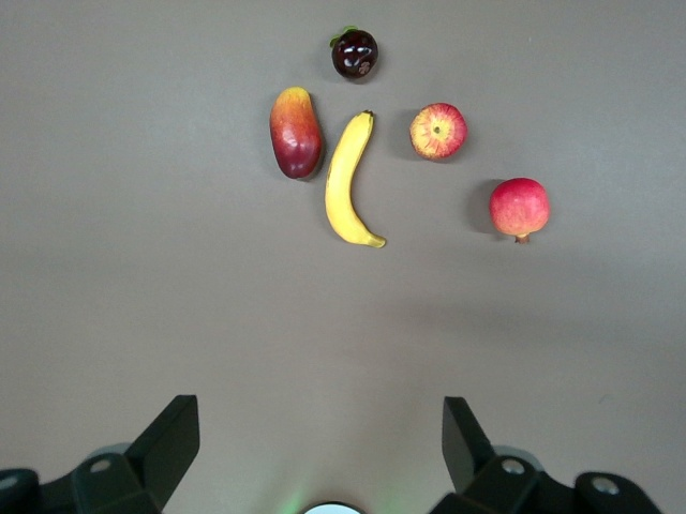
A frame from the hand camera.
Input: Is the point at [420, 456] set back farther from the camera than the point at [549, 183]?
Output: Yes.
Input: What's the distance from my viewpoint to the point at [637, 441]? A rough figure will do. Tell me briefly.
Output: 64 cm, roughly.
Input: The point at [209, 50] — depth? A rough figure will do. Tell me briefly.
Output: I'd say 59 cm.
Input: What's the distance between the point at [298, 30] and the point at [420, 456]? A rough figure will do. Tell me briefly.
Output: 68 cm or so.
Input: Depth estimate for the point at [110, 36], please. A rough figure will do. Tell me briefly.
Output: 60 cm, roughly.
Input: the depth at the point at [298, 30]? A rough figure will do. Tell me briefly.
Output: Approximately 58 cm.
Input: What's the depth to the point at [170, 244]? A rough figure will do. Tell me briefly.
Output: About 65 cm from the camera.
